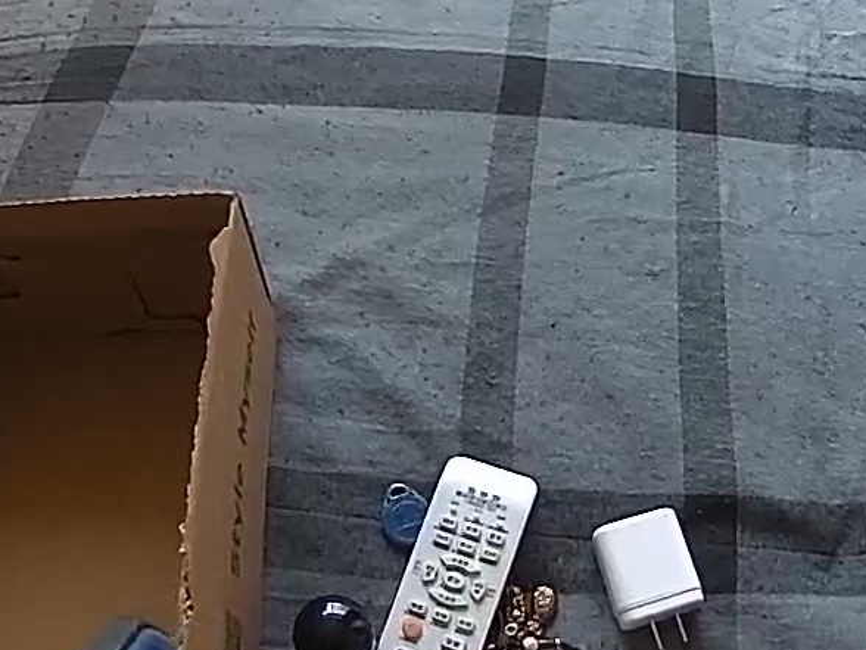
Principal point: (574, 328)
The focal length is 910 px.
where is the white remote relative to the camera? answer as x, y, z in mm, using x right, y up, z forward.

(-53, -110, 421)

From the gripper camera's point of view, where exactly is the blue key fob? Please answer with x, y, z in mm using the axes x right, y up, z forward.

(-80, -76, 447)

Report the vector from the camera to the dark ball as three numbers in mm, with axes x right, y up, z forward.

(-102, -120, 388)

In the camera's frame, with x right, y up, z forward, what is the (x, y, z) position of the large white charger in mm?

(42, -100, 429)

